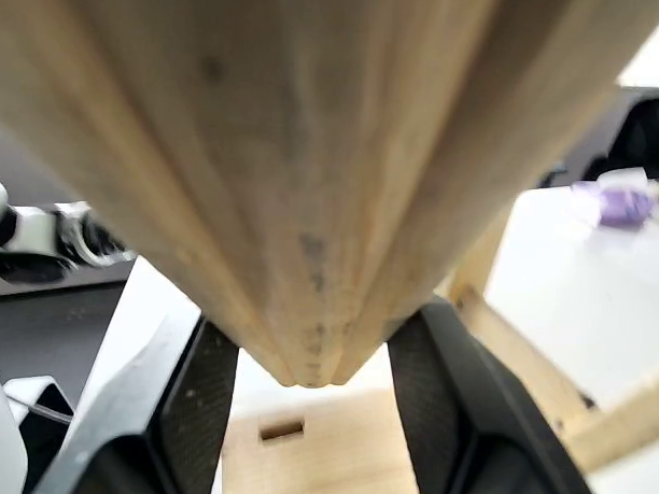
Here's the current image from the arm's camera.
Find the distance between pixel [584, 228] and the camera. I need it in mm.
605 mm
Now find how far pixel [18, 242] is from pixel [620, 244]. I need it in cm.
82.2 cm
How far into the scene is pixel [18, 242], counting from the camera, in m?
0.302 m
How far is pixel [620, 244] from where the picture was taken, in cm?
55.6 cm
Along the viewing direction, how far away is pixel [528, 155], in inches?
1.6 in
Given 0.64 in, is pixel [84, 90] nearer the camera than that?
No
